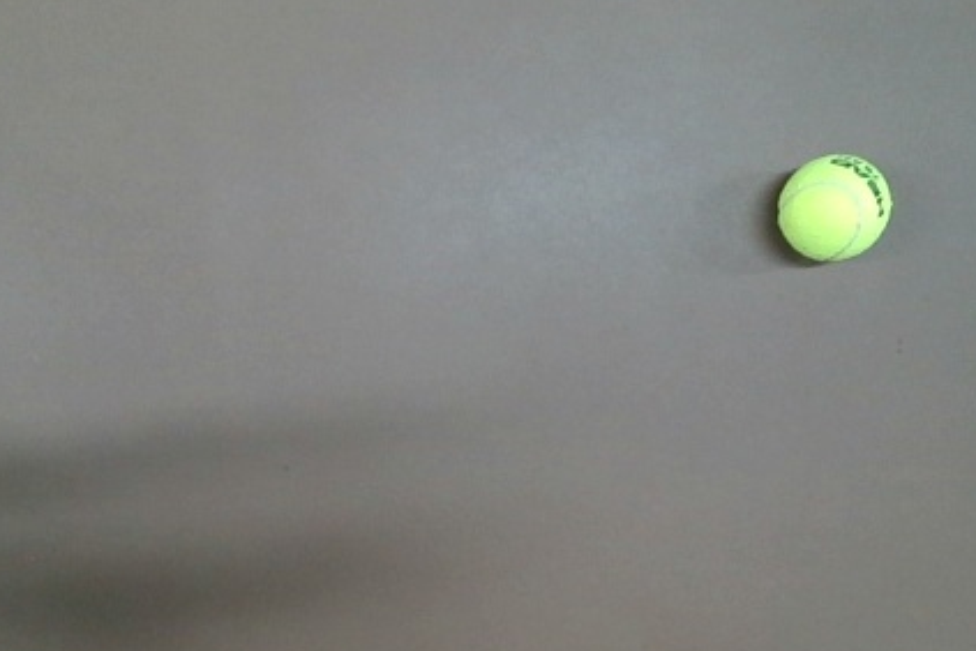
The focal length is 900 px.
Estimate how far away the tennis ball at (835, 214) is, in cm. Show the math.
Actual size ≈ 6.4 cm
Endpoints: (835, 155), (835, 259)
Size in pixels = 259 - 155 = 104 px
Distance = focal length * actual size / size in pixels = 900 * 6.4 / 104 = 55.4 cm
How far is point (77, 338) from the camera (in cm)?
62.3
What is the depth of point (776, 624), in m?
0.649
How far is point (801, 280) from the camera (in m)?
0.610
